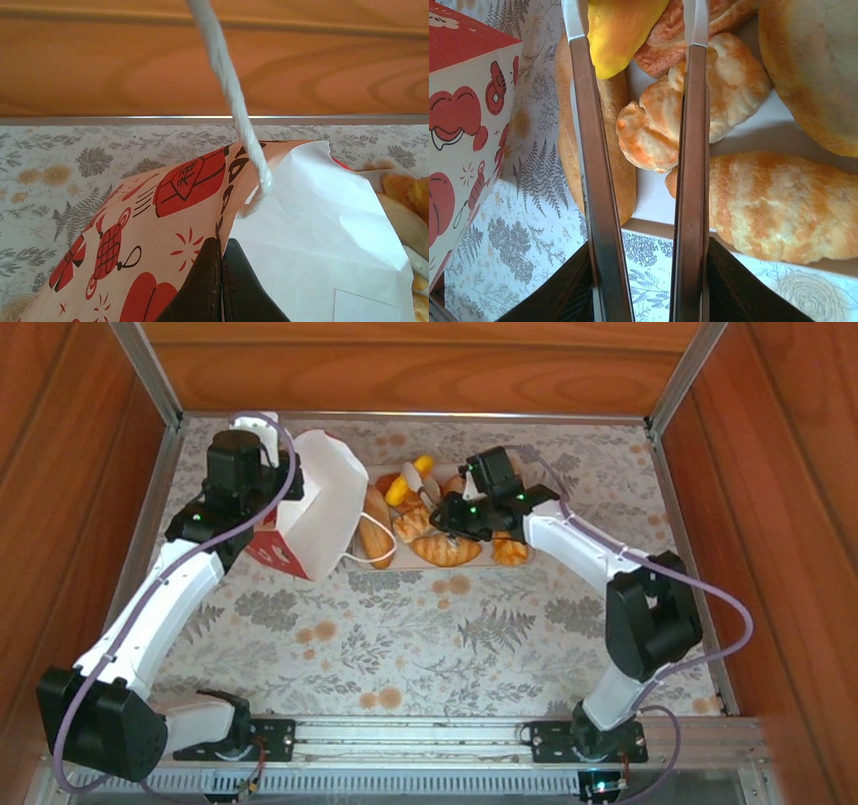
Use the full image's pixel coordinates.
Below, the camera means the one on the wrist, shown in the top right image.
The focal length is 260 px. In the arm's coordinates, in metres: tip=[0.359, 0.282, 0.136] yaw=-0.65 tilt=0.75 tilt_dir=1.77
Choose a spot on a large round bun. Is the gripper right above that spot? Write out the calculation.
Large round bun: at (811, 67)
Spot straight below the gripper: (649, 250)
Gap right in the image ≈ 0.049 m
Gap up in the image ≈ 0.073 m
Image right, in the arm's axes = (cos(yaw), sin(yaw)) = (cos(-0.65), sin(-0.65)) = (0.796, -0.605)
Image up, in the arm's axes = (-sin(yaw), cos(yaw)) = (0.605, 0.796)
Move = gap right * image right + gap up * image up = 0.049 * (0.796, -0.605) + 0.073 * (0.605, 0.796) = (0.083, 0.028) m
Target = tip + move = (0.359, 0.282) + (0.083, 0.028) = (0.442, 0.310) m
Distance to move = sqrt(0.083^2 + 0.028^2) = 0.088 m
Lined up (within 0.02 m)? 0.088 >= 0.02, so no
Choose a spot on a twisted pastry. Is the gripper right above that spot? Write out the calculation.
Twisted pastry: at (650, 127)
Spot straight below the gripper: (649, 250)
Gap right in the image ≈ -0.049 m
Gap up in the image ≈ 0.057 m
Image right, in the arm's axes = (cos(yaw), sin(yaw)) = (cos(-0.65), sin(-0.65)) = (0.796, -0.605)
Image up, in the arm's axes = (-sin(yaw), cos(yaw)) = (0.605, 0.796)
Move = gap right * image right + gap up * image up = -0.049 * (0.796, -0.605) + 0.057 * (0.605, 0.796) = (-0.005, 0.075) m
Target = tip + move = (0.359, 0.282) + (-0.005, 0.075) = (0.354, 0.357) m
Distance to move = sqrt((-0.005)^2 + 0.075^2) = 0.075 m
Lined up (within 0.02 m)? 0.075 >= 0.02, so no
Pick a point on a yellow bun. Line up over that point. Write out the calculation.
Yellow bun: at (620, 27)
Spot straight below the gripper: (649, 250)
Gap right in the image ≈ -0.049 m
Gap up in the image ≈ 0.116 m
Image right, in the arm's axes = (cos(yaw), sin(yaw)) = (cos(-0.65), sin(-0.65)) = (0.796, -0.605)
Image up, in the arm's axes = (-sin(yaw), cos(yaw)) = (0.605, 0.796)
Move = gap right * image right + gap up * image up = -0.049 * (0.796, -0.605) + 0.116 * (0.605, 0.796) = (0.031, 0.122) m
Target = tip + move = (0.359, 0.282) + (0.031, 0.122) = (0.390, 0.404) m
Distance to move = sqrt(0.031^2 + 0.122^2) = 0.126 m
Lined up before moving (within 0.02 m)? 0.126 >= 0.02, so no
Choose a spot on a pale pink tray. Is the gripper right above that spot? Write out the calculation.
Pale pink tray: at (654, 201)
Spot straight below the gripper: (649, 250)
Gap right in the image ≈ -0.075 m
Gap up in the image ≈ -0.003 m
Image right, in the arm's axes = (cos(yaw), sin(yaw)) = (cos(-0.65), sin(-0.65)) = (0.796, -0.605)
Image up, in the arm's axes = (-sin(yaw), cos(yaw)) = (0.605, 0.796)
Move = gap right * image right + gap up * image up = -0.075 * (0.796, -0.605) + (-0.003) * (0.605, 0.796) = (-0.062, 0.043) m
Target = tip + move = (0.359, 0.282) + (-0.062, 0.043) = (0.297, 0.325) m
Distance to move = sqrt((-0.062)^2 + 0.043^2) = 0.075 m
Lined up (within 0.02 m)? 0.075 >= 0.02, so no
